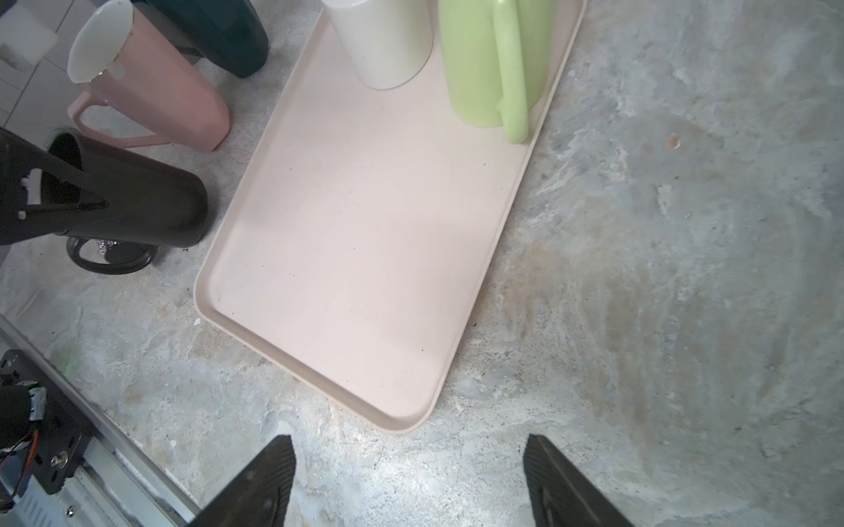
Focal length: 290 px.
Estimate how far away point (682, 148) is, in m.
0.210
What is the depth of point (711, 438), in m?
0.175
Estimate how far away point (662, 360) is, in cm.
18.9
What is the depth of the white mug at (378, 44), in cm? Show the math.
Physical size ~ 8.3 cm
Opposite edges: (343, 44), (432, 44)
Apparent size = 432 - 343 = 89 px
Depth = focal length * physical size / apparent size = 290 * 8.3 / 89 = 27.0 cm
